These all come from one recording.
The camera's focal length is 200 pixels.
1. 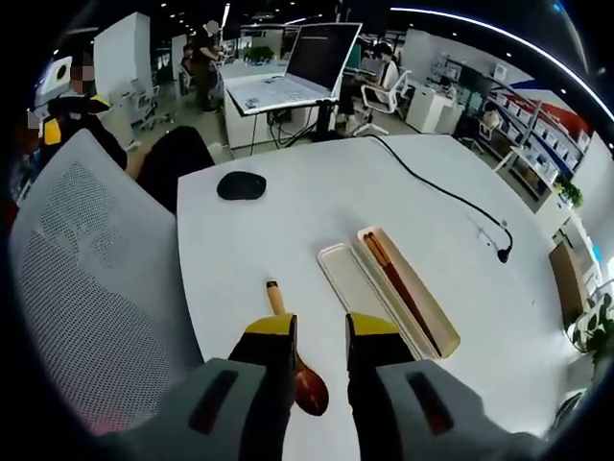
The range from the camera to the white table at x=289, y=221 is 34.7 centimetres.
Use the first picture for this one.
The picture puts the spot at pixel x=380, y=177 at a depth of 46.8 centimetres.
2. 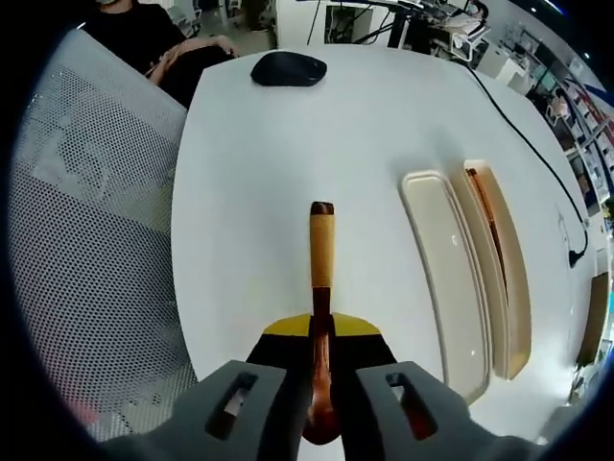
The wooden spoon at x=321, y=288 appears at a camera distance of 12.0 centimetres.
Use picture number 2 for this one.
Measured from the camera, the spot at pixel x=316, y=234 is 12.8 centimetres away.
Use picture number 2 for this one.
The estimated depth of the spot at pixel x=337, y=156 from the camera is 17.6 centimetres.
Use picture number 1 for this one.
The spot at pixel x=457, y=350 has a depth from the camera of 21.5 centimetres.
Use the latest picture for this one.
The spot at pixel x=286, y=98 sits 20.4 centimetres from the camera.
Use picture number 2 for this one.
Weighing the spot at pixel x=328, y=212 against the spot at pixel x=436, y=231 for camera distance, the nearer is the spot at pixel x=328, y=212.
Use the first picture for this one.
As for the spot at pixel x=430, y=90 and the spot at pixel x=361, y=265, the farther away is the spot at pixel x=430, y=90.
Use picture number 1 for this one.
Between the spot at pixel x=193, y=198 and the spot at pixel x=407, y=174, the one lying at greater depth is the spot at pixel x=407, y=174.
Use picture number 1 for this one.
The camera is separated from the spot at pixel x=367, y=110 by 215.5 centimetres.
